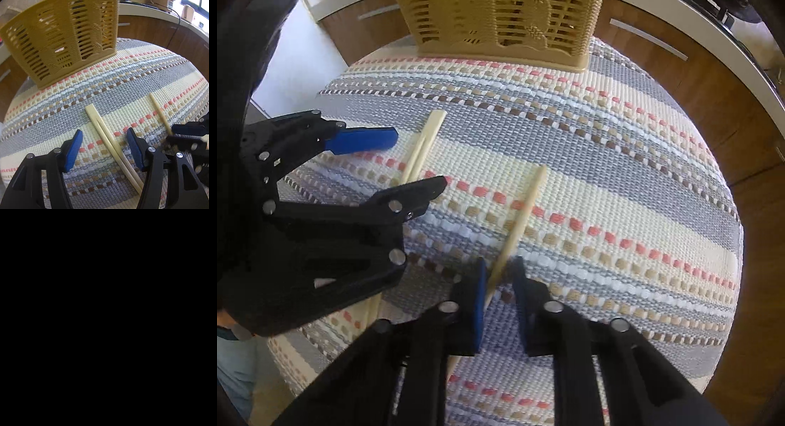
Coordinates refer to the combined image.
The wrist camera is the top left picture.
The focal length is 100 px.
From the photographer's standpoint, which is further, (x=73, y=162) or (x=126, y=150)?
(x=126, y=150)

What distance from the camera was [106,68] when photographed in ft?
0.571

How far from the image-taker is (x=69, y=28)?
9.8 centimetres

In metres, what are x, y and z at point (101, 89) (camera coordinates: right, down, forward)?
(-0.004, -0.023, 0.153)

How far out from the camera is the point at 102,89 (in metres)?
0.153

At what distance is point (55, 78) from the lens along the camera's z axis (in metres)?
0.161

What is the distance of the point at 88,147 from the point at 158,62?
0.703 ft

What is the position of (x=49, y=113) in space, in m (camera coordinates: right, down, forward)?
(-0.087, 0.013, 0.140)

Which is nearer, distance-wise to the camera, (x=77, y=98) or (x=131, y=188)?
(x=131, y=188)

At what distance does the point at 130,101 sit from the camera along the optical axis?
0.468 feet

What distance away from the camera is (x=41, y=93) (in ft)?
0.519

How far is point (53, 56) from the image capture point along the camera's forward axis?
0.408 ft

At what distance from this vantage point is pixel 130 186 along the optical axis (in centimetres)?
9.1

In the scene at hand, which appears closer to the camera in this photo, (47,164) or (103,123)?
(47,164)

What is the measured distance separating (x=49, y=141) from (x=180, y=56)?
363 millimetres

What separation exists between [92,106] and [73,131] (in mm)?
44

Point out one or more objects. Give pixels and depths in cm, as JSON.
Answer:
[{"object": "striped woven mat", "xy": [66, 115], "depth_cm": 13.8}, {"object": "tan slotted basket", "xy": [60, 38], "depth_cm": 10.5}]

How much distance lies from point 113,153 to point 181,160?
8.0cm
